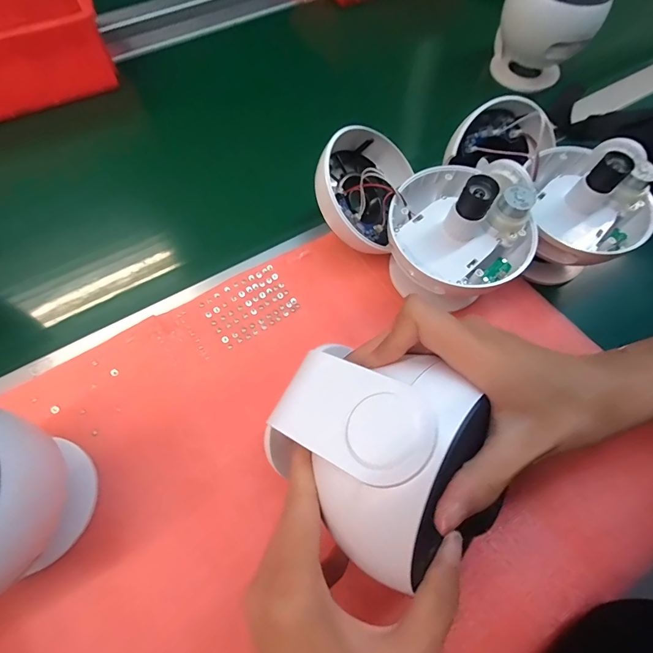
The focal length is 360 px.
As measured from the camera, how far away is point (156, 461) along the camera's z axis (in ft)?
0.93

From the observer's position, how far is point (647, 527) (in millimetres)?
271

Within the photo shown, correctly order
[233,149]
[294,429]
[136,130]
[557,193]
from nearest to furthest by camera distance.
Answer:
[294,429] < [557,193] < [136,130] < [233,149]

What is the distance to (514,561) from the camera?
0.26m

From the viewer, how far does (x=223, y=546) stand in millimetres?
262

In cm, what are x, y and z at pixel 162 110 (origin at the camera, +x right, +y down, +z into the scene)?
(-36.6, -48.1, 80.1)

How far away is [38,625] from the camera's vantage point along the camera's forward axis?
24.2cm

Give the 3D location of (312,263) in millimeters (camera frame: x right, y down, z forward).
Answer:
(-14, -63, 357)

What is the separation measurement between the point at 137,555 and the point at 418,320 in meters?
0.27

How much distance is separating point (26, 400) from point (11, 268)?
317 mm

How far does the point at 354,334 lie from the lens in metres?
0.32

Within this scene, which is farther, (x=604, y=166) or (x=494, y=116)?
(x=494, y=116)

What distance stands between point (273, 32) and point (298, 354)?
28.20 inches

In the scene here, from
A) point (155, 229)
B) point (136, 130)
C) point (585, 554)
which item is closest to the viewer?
point (585, 554)

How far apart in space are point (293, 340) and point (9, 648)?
11.07 inches

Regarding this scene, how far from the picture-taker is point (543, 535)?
26.6 cm

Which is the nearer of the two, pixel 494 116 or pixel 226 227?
pixel 494 116

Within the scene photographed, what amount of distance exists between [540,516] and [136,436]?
0.32 m

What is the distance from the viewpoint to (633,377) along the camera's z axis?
0.596 ft

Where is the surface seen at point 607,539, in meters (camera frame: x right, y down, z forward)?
(0.207, 0.157, 0.265)

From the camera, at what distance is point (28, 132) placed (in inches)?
20.54

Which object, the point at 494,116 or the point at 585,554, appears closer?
the point at 585,554
